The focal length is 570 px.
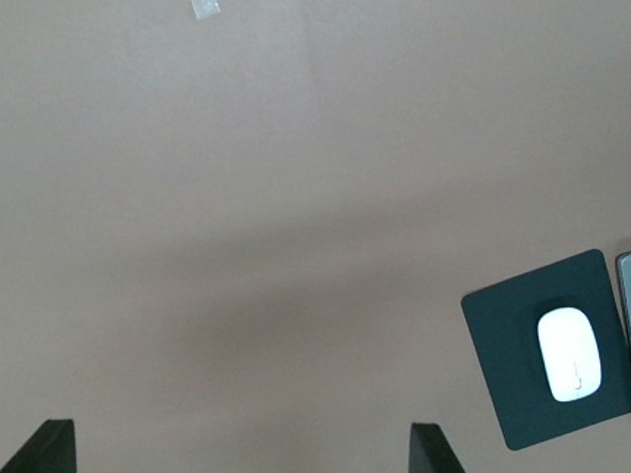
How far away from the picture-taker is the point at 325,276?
621 mm

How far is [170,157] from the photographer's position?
1.904ft

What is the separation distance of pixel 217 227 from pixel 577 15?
1.390ft

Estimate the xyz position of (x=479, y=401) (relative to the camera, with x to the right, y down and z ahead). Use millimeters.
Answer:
(187, 190, 669)

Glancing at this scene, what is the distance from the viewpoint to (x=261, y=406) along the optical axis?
653 millimetres

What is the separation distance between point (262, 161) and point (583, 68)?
13.39 inches

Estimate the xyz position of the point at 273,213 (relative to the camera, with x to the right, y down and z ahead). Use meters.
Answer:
(-0.046, -0.025, 0.601)

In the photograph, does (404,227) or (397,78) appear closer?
(397,78)

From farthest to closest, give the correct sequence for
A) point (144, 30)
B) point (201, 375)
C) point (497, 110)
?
point (201, 375) > point (497, 110) > point (144, 30)

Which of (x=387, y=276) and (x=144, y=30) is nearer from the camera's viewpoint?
(x=144, y=30)

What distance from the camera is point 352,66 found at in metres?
0.571

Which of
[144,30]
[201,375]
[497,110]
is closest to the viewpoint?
[144,30]

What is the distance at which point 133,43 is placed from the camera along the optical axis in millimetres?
551

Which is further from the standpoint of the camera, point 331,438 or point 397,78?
point 331,438

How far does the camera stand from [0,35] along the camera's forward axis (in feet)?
1.770

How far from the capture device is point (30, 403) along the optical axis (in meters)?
0.634

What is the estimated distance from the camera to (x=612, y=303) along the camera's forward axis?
0.650 m

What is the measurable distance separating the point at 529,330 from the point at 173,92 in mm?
465

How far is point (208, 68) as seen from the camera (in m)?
0.562

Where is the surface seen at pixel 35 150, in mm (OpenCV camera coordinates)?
(-291, -90, 569)

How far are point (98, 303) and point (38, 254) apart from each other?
0.084m

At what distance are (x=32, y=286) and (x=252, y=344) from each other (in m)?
0.249

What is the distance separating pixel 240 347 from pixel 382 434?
0.644ft
